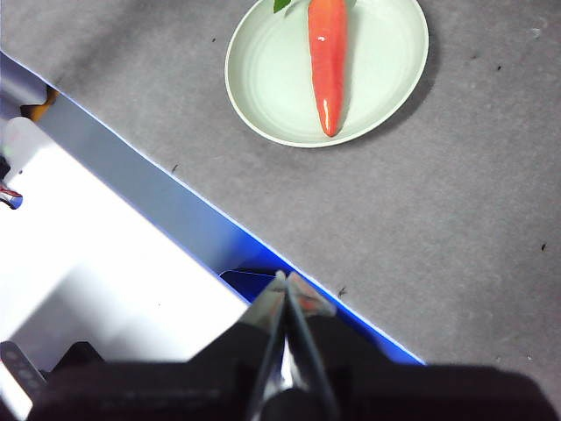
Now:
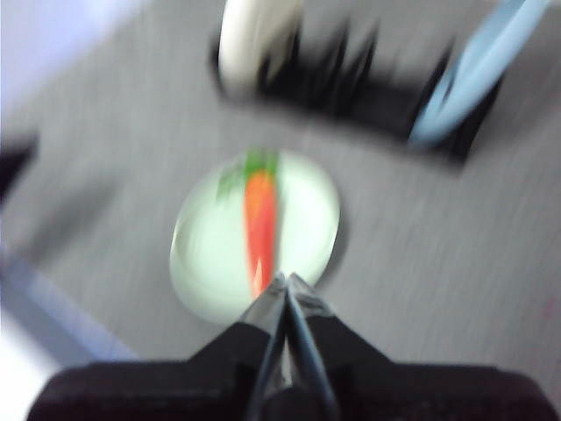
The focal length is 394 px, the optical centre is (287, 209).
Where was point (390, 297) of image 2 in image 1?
[484, 140]
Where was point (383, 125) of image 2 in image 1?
out of view
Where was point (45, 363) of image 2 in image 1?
[108, 192]
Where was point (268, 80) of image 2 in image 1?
out of view
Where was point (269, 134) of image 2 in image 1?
out of view
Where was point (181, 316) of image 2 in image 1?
[241, 152]
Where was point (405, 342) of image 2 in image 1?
[495, 191]
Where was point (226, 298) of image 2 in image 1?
[289, 135]
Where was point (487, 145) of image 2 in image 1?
out of view
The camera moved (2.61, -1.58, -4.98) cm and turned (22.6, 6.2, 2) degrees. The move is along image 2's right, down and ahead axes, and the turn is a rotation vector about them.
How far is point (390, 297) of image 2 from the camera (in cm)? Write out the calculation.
Same point in image 1: (484, 140)
Lens distortion: small
Without the rotation = (484, 140) rotated by (-22.6, -6.2, -2) degrees = (434, 291)
Disparity in x = 434 − 390 = 44 px
Pixels from centre = 434 − 287 = 147 px
Depth = (focal length × move right − pixels from centre × move ahead) ÷ disparity = (394 × 2.61 − 147 × (-4.98)) ÷ 44 = (1028.34 − (-732.06)) ÷ 44 = 1760.4 ÷ 44 = 40.0 cm
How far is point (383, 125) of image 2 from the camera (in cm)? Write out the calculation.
Same point in image 1: out of view, so can't triangulate
Depth ≈ 53.1 cm
